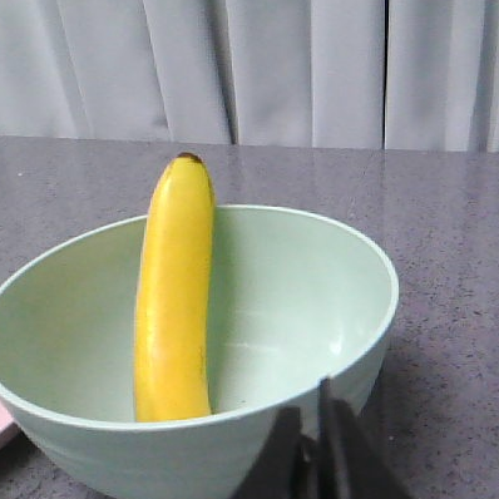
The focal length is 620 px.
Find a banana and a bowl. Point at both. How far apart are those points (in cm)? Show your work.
Banana: pixel (173, 297), depth ≈ 33.9 cm
Bowl: pixel (282, 297), depth ≈ 39.1 cm
Gap in the image plane ≈ 5.8 cm
Depth gap = 39.1 − 33.9 = 5.2 cm
Straight-line distance = √(gap in the image plane² + depth gap²) = √(5.8² + 5.2²) = 7.8 cm
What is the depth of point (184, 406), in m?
0.313
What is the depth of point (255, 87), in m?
0.765
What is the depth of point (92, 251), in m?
0.362
